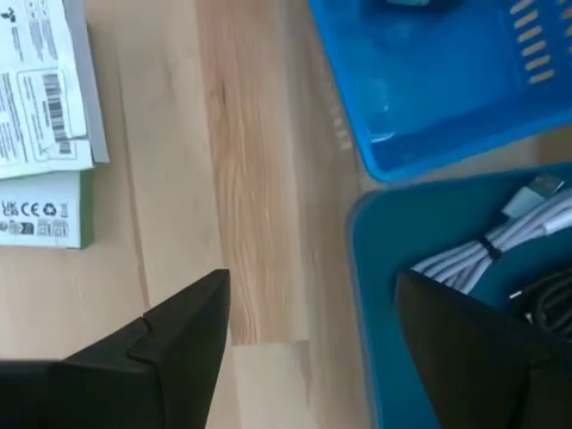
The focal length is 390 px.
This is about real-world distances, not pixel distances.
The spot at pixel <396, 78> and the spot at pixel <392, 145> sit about four centimetres from each other.
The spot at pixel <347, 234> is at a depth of twenty-one centimetres.
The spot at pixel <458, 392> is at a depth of eight centimetres.
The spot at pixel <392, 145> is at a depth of twenty centimetres.
